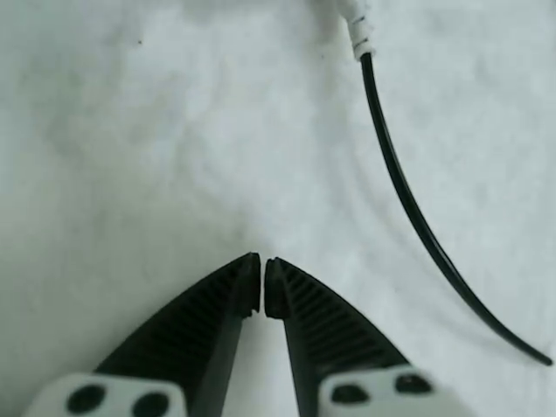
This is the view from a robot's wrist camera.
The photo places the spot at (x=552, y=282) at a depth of 14.3 cm.
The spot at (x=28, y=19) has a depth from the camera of 14.1 cm.
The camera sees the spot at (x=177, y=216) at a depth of 13.9 cm.
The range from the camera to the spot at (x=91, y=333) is 13.4 cm.
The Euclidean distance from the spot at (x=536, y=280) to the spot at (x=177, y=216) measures 12.9 cm.
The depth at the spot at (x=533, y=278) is 14.3 cm.
